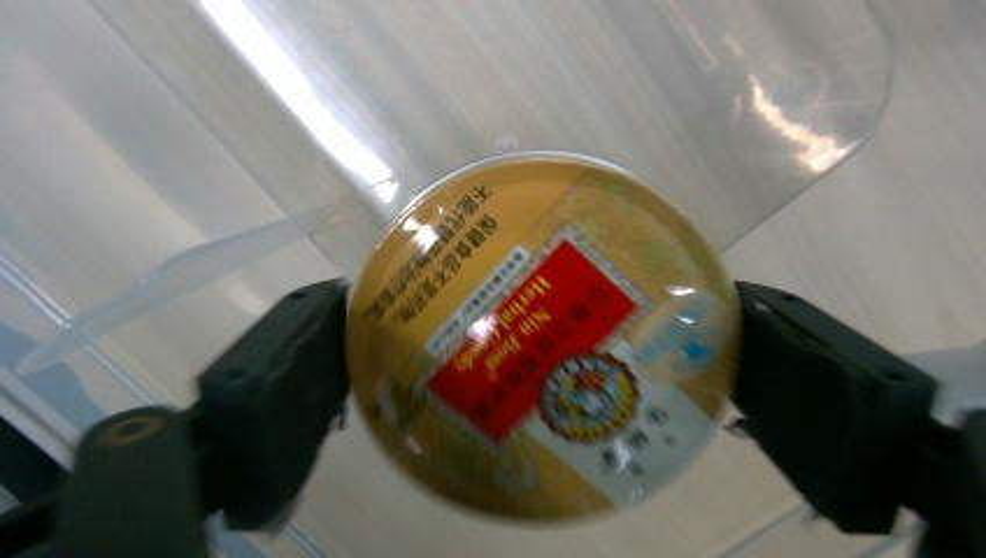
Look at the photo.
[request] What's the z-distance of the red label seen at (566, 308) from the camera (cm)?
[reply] approximately 8 centimetres
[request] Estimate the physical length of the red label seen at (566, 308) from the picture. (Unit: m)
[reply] approximately 0.03 metres
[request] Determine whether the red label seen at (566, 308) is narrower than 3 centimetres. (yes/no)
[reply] yes
